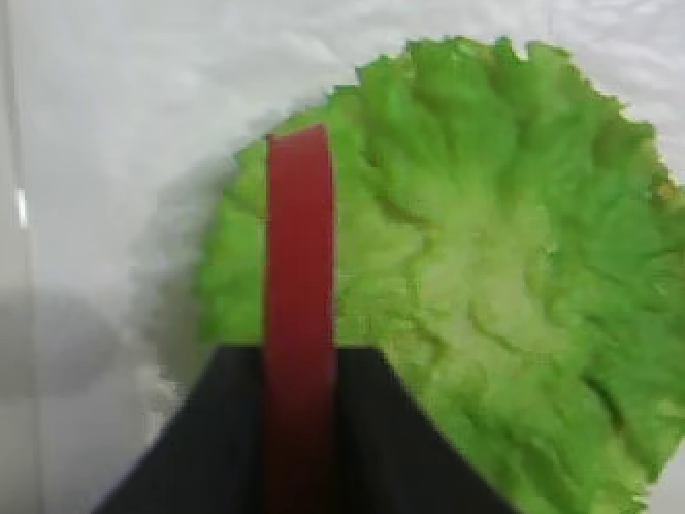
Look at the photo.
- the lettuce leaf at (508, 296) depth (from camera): 22.7 centimeters
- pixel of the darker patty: darker patty not visible
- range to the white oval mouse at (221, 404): white oval mouse not visible
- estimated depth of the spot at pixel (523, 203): 22.9 centimeters
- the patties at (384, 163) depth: no patties in this image
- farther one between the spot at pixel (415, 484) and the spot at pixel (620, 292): the spot at pixel (620, 292)
